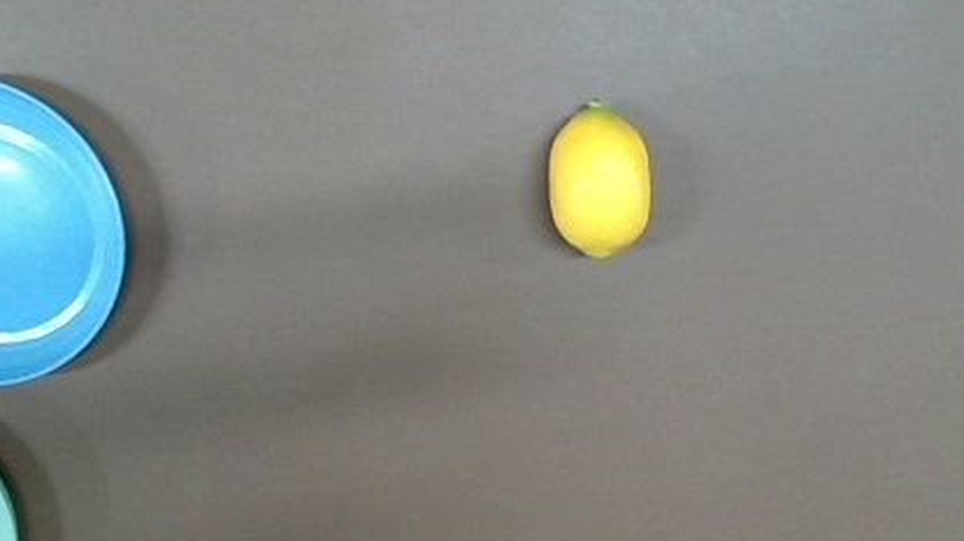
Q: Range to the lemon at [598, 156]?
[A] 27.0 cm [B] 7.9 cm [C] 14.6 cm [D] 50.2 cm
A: D
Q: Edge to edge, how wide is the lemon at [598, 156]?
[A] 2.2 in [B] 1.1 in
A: A
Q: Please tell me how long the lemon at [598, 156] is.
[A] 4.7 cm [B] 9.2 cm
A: B
